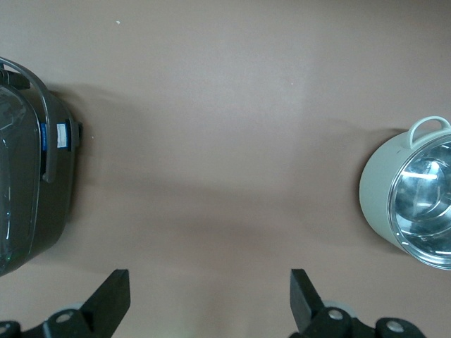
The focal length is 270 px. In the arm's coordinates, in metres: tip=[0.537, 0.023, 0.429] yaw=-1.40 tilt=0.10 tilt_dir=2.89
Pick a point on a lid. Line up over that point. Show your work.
Lid: at (19, 129)
Going straight down, the gripper lands at: (231, 164)
Gap right in the picture ≈ -0.328 m
Gap up in the picture ≈ 0.084 m
Picture right, in the arm's axes = (cos(yaw), sin(yaw)) = (cos(-1.40), sin(-1.40)) = (0.170, -0.985)
Picture up, in the arm's axes = (-sin(yaw), cos(yaw)) = (0.985, 0.170)
Move = gap right × picture right + gap up × picture up = -0.328 × (0.170, -0.985) + 0.084 × (0.985, 0.170) = (0.027, 0.337) m
Goal = tip + move = (0.537, 0.023) + (0.027, 0.337) = (0.564, 0.360) m
Distance to move = √(0.027² + 0.337²) = 0.338 m
Lined up to begin with (within 0.02 m)? 0.338 ≥ 0.02, so no
